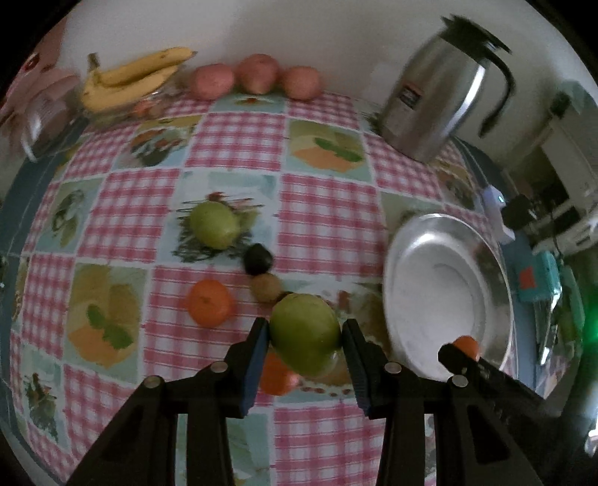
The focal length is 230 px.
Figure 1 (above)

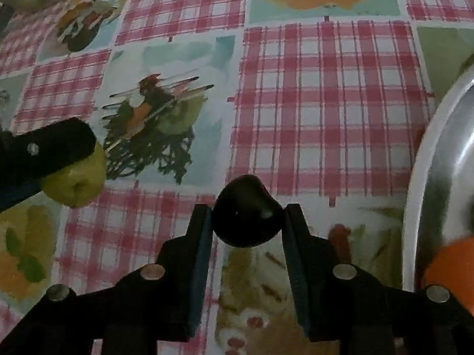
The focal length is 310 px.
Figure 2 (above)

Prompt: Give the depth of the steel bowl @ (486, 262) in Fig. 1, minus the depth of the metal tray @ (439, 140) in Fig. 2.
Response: 0.12 meters.

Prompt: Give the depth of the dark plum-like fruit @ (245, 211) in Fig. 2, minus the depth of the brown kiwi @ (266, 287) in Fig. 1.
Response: -0.07 meters.

